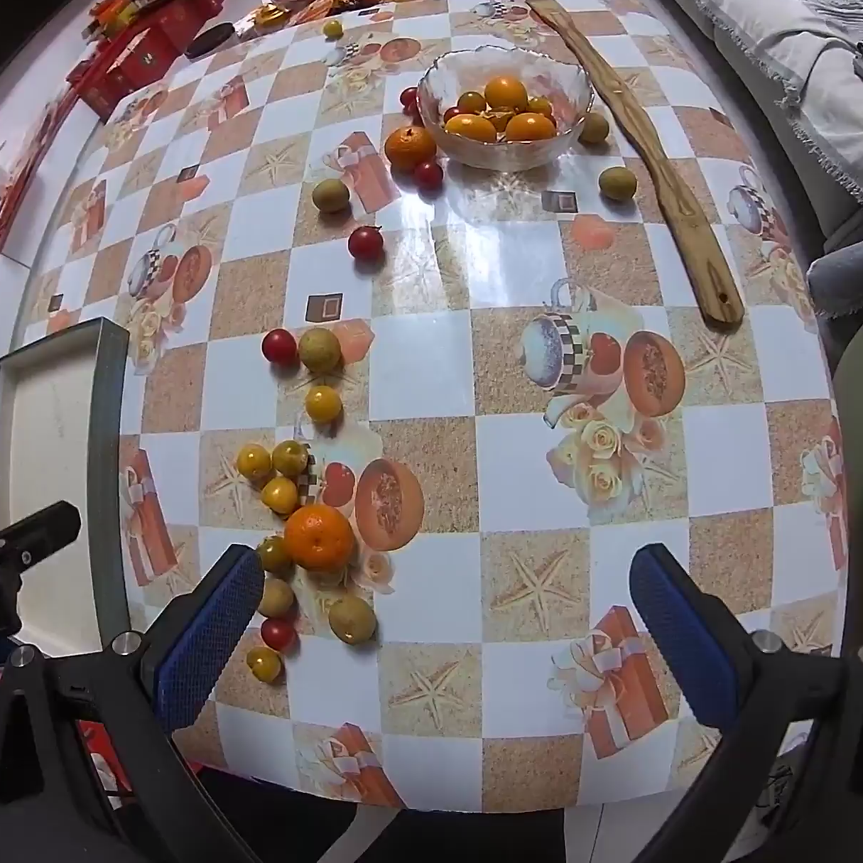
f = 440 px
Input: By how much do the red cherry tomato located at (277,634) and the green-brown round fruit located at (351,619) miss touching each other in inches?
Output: 1.1
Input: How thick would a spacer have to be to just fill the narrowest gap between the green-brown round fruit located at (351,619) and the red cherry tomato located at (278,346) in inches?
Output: 5.7
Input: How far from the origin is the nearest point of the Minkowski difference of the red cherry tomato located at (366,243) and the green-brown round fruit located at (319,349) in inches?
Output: 2.1
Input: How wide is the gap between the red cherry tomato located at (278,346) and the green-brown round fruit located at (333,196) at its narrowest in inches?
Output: 3.8
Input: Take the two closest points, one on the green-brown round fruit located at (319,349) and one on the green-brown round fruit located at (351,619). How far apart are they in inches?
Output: 5.3
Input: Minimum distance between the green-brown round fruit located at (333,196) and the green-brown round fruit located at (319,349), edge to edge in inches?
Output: 3.9
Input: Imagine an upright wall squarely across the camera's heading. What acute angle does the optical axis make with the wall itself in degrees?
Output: 12
